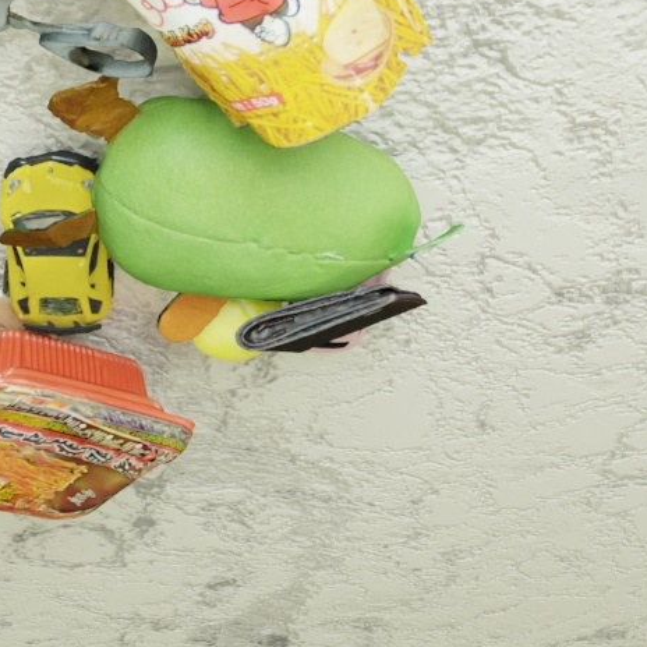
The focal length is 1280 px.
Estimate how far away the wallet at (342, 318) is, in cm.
76.5
